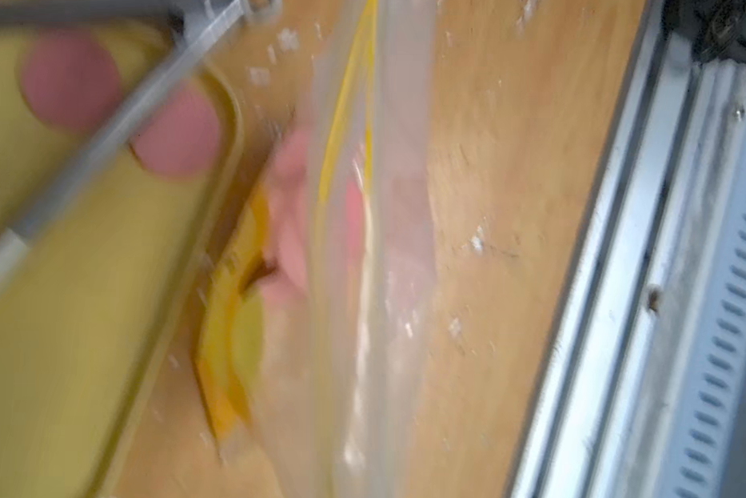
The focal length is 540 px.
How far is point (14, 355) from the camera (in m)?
0.24
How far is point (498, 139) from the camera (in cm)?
31.3
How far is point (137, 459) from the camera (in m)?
0.25
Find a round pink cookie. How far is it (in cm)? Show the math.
Location: (68, 81)
Edges: (35, 116), (104, 48)
Span in the image = √((104 - 35)² + (116 - 48)²) = 97 px
True span ≈ 4.4 cm
Distance from the camera = focal length · true span / span in the image = 540 · 4.4 / 97 = 24.5 cm
